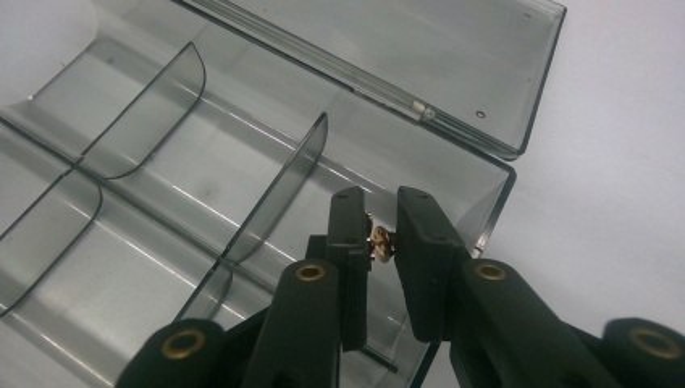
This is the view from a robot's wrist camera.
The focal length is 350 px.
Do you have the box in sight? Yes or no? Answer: Yes.
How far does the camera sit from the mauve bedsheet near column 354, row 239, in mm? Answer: No mauve bedsheet visible.
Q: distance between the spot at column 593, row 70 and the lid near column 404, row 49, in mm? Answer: 91 mm.
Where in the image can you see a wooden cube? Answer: No wooden cube in view.
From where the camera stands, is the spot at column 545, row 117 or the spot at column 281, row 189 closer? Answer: The spot at column 281, row 189.
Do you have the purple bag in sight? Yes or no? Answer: No.
